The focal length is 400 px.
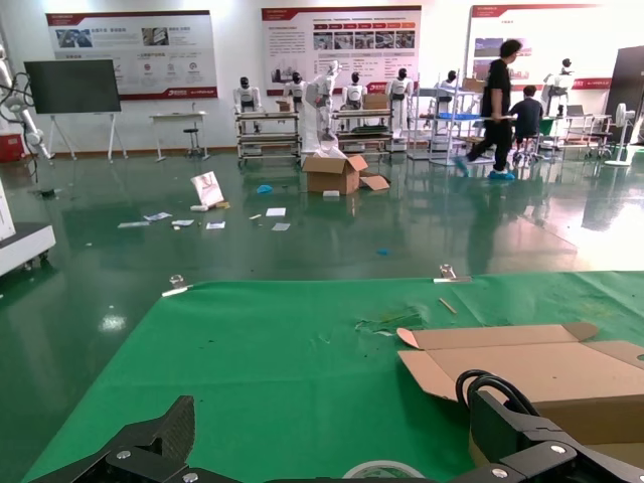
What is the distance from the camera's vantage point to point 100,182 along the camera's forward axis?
15.430 ft

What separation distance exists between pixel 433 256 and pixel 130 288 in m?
1.912

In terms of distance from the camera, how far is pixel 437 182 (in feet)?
14.965

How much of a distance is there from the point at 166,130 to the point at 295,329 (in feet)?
19.518

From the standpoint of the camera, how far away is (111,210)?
12.054ft

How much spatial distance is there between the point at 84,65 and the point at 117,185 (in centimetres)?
208.3

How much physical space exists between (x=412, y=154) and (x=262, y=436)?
17.893 feet

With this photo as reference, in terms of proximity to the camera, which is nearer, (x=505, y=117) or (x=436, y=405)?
(x=436, y=405)

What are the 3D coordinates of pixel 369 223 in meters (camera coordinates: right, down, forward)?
(0.425, -0.132, 3.329)

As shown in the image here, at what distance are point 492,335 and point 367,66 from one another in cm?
571.8

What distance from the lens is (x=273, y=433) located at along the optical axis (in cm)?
46.7

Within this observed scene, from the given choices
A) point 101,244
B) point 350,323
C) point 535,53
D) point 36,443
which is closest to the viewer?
point 350,323

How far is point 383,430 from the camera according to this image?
0.466m

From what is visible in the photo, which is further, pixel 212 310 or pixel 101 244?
pixel 101 244

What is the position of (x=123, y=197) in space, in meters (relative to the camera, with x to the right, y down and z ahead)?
(-2.033, -0.434, 4.073)

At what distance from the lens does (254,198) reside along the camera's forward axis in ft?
13.325

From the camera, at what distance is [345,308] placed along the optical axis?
0.731m

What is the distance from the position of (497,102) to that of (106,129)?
17.236ft

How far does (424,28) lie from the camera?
557.9 centimetres

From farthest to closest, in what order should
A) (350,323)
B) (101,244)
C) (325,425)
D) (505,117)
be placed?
(505,117)
(101,244)
(350,323)
(325,425)

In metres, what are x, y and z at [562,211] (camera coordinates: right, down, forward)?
(2.192, -0.250, 3.521)

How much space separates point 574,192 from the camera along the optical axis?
13.507 ft

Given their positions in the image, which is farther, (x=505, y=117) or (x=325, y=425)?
(x=505, y=117)
